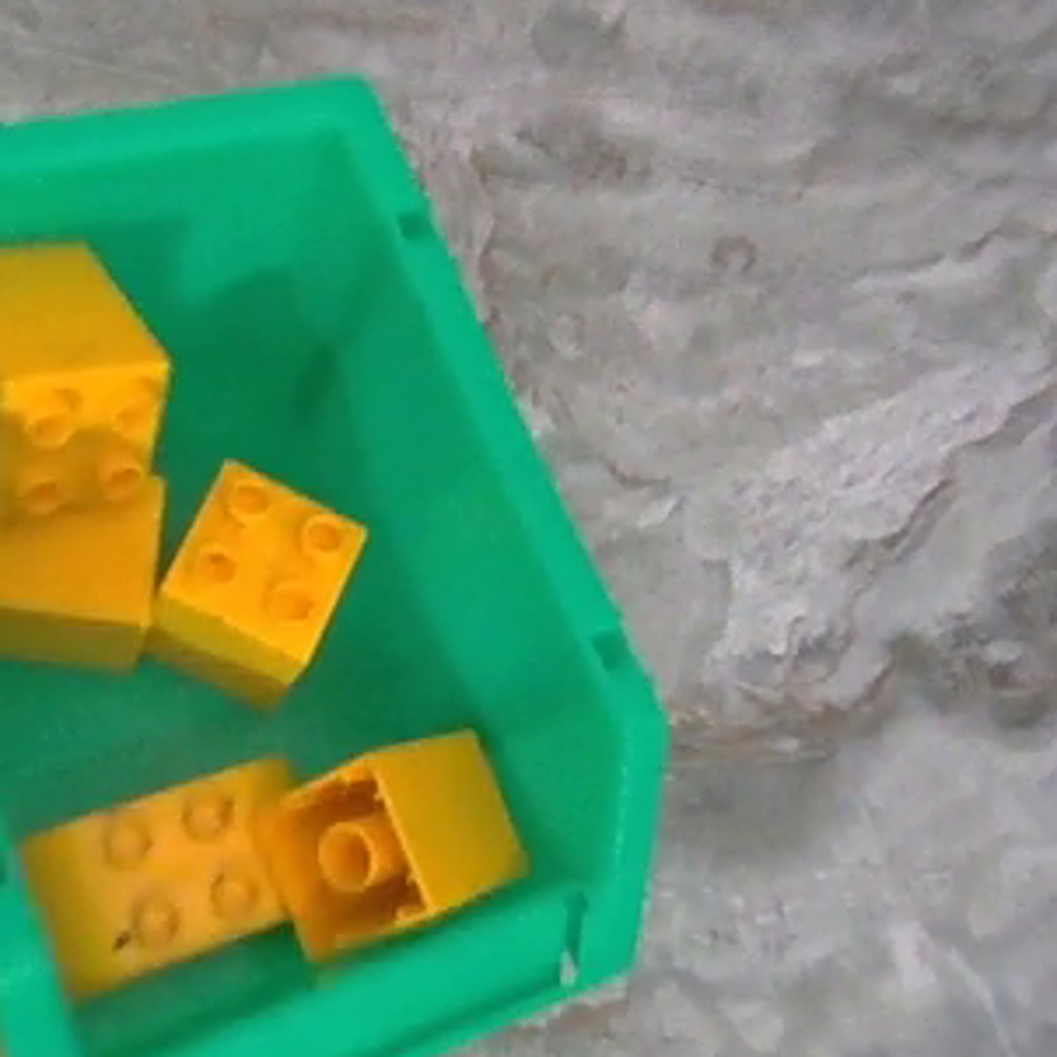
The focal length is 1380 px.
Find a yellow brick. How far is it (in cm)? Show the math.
Location: (155, 880)
Edges: (149, 796), (202, 955)
Size in the image = √((202 - 149)² + (955 - 796)²) = 168 px
Physical size ≈ 3.2 cm
Distance = focal length × physical size / size in the image = 1380 × 3.2 / 168 = 26.3 cm
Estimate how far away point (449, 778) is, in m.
0.27
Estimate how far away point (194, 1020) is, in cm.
25.1
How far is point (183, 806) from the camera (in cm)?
26.6
